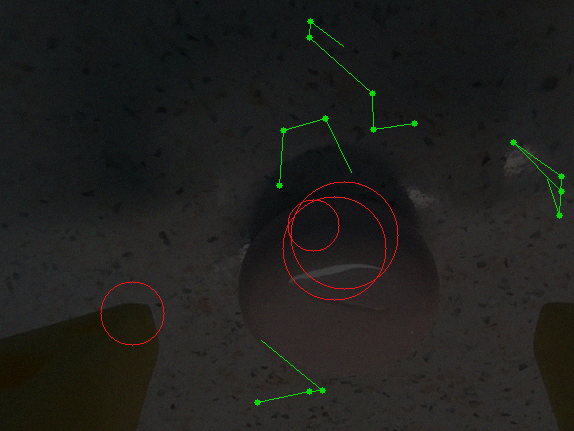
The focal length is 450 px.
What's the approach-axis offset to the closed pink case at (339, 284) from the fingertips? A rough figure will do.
1 cm
